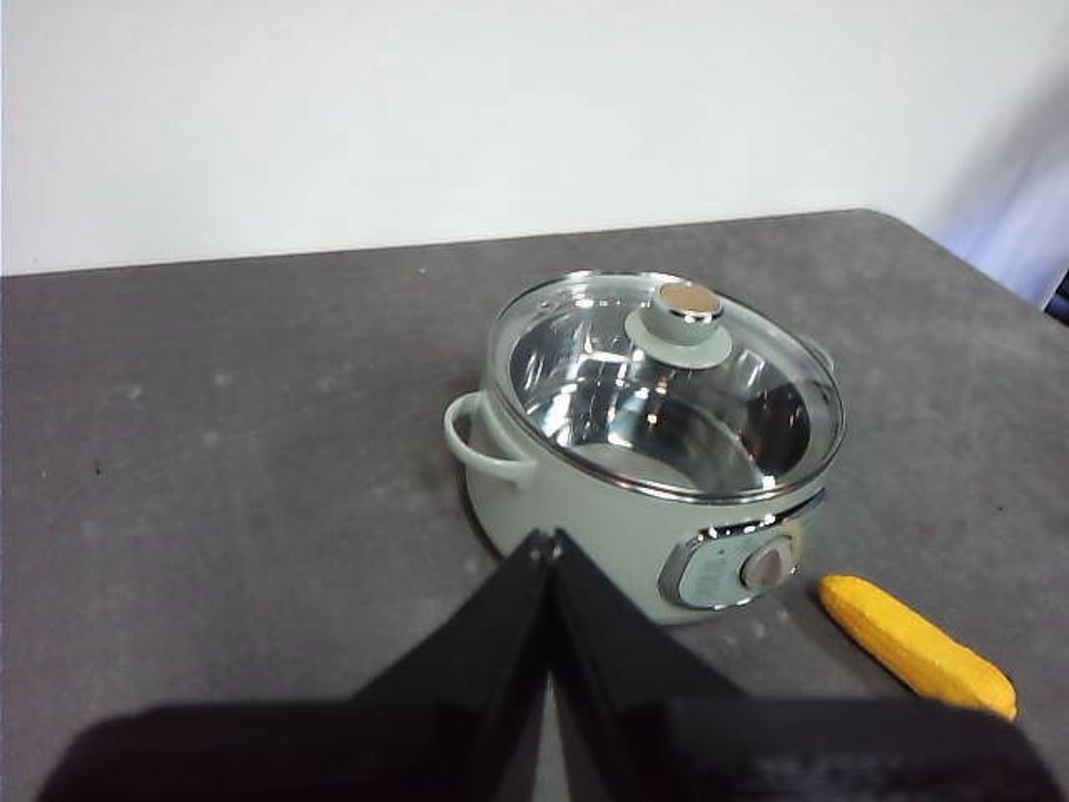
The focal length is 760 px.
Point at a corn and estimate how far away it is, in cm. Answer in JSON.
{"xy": [917, 647], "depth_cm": 48.6}
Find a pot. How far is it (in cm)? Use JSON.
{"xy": [650, 451], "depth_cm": 61.7}
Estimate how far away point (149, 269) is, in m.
0.739
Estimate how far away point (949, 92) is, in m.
1.061
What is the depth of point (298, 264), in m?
0.787
